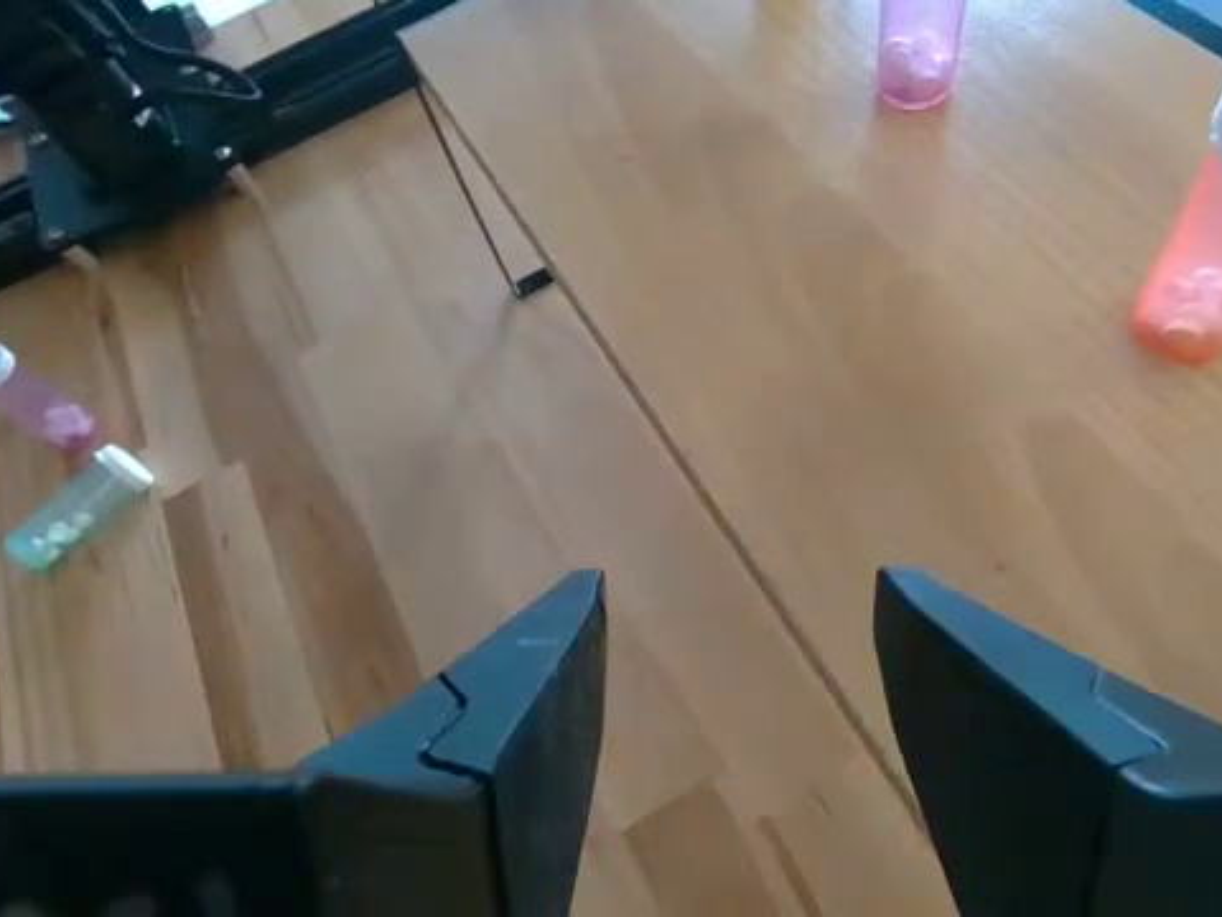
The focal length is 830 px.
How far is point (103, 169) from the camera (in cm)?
48.7
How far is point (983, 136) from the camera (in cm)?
23.6
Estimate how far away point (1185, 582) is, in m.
0.17
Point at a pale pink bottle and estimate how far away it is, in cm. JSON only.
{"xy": [917, 77], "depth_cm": 24.0}
